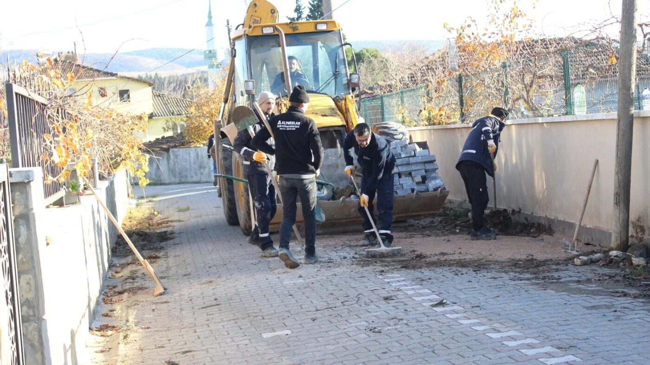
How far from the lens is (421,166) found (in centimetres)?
1091

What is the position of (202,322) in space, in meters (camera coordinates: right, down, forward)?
(-1.07, 1.23, 6.52)

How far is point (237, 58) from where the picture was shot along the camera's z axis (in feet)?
39.5

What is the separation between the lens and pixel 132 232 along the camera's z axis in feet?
42.5

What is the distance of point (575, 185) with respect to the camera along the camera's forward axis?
9.52 meters

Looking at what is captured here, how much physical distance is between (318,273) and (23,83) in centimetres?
372

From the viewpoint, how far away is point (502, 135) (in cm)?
1168

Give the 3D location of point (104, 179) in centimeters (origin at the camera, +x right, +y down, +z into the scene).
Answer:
(-403, -6, 1355)

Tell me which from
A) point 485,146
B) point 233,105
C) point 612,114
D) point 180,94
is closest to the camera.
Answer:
point 612,114

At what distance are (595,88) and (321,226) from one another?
13.6ft

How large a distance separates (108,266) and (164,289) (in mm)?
1828

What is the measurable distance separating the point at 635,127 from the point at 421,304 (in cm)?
357

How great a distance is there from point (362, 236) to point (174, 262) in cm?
273

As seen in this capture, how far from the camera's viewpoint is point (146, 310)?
7.18 m

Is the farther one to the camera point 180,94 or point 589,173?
point 180,94

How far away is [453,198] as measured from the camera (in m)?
13.7

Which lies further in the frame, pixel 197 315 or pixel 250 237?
pixel 250 237

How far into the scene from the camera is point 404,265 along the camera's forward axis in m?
8.23

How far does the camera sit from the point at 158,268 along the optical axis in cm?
959

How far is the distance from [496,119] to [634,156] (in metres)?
2.54

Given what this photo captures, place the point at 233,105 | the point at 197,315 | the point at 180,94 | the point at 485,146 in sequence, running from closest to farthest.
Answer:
the point at 197,315
the point at 485,146
the point at 233,105
the point at 180,94

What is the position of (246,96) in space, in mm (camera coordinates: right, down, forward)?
(-1194, -1314, 11320)

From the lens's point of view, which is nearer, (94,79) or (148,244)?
(94,79)
